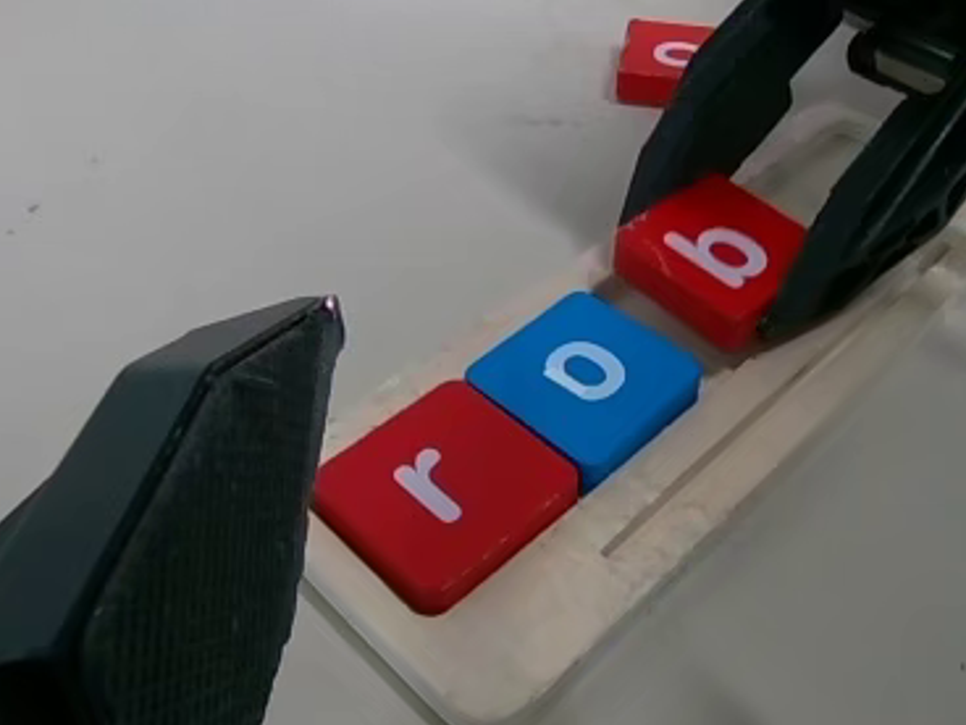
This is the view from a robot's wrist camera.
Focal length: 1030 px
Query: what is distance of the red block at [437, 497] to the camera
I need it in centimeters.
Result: 16 cm
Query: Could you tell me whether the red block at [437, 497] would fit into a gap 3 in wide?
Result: yes
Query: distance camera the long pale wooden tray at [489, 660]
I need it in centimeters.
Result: 15 cm
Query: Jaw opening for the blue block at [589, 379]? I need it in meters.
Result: 0.03 m
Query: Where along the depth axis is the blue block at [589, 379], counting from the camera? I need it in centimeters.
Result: 18 cm
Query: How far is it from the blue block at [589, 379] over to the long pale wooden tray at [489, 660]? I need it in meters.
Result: 0.05 m
